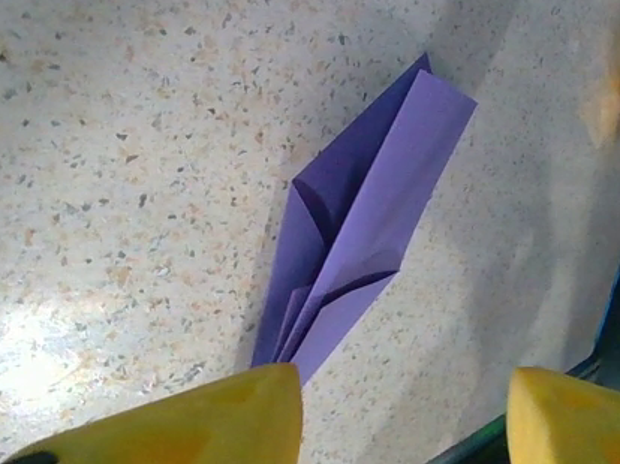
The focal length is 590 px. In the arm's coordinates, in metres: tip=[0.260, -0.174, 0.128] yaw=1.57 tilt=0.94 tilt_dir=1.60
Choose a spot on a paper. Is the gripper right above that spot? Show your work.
Paper: at (360, 196)
Going straight down, the gripper lands at: (55, 198)
Gap right in the image ≈ 0.112 m
Gap up in the image ≈ -0.042 m
Image right, in the arm's axes = (cos(yaw), sin(yaw)) = (cos(1.57), sin(1.57)) = (0.001, 1.000)
Image up, in the arm's axes = (-sin(yaw), cos(yaw)) = (-1.000, 0.001)
Move = gap right × image right + gap up × image up = 0.112 × (0.001, 1.000) + (-0.042) × (-1.000, 0.001) = (0.042, 0.112) m
New position = tip + move = (0.260, -0.174) + (0.042, 0.112) = (0.302, -0.062) m
Length of the move = √(0.042² + 0.112²) = 0.120 m
Lined up (within 0.02 m)? 0.120 ≥ 0.02, so no
